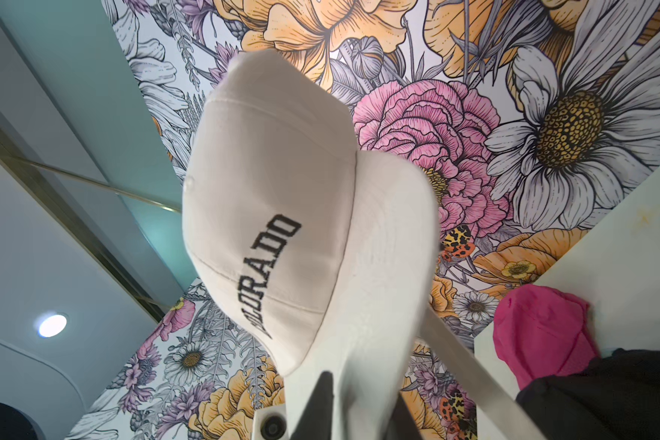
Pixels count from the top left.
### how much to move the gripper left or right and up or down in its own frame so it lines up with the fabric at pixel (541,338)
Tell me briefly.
Go 11.8 in right and 9.0 in down.

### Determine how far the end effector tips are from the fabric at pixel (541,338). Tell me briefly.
Close to 17.4 in.

